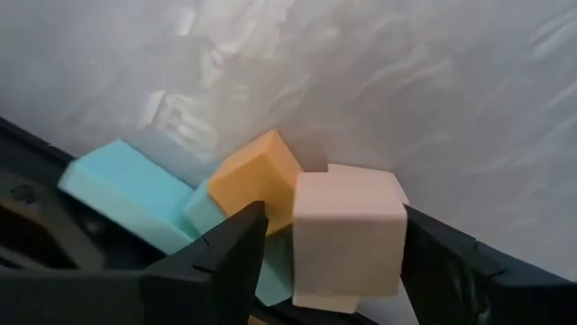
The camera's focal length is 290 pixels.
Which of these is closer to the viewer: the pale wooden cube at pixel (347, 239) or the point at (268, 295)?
the pale wooden cube at pixel (347, 239)
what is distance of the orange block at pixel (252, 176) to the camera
about 10.9 centimeters
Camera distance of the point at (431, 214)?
about 14.9 centimeters
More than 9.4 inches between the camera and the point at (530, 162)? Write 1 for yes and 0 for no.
0
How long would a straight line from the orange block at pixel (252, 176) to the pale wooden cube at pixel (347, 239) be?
about 4.1 centimeters
